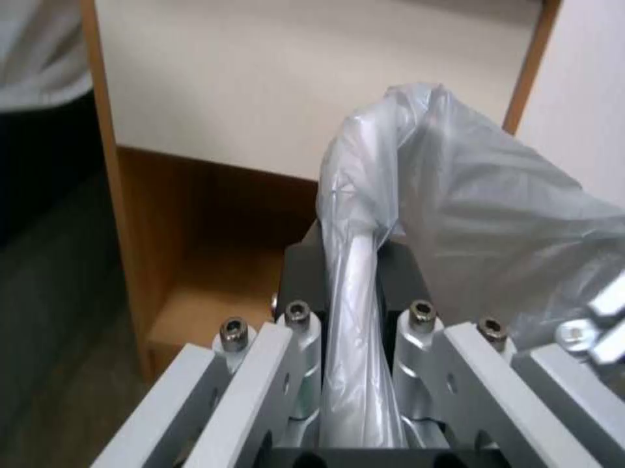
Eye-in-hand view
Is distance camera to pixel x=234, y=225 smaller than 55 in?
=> Yes
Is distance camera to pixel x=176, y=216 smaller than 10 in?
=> No
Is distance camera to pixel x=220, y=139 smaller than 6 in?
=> No
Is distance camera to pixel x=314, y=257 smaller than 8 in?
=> Yes
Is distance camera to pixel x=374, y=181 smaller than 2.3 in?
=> No
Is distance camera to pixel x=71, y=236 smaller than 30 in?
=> Yes
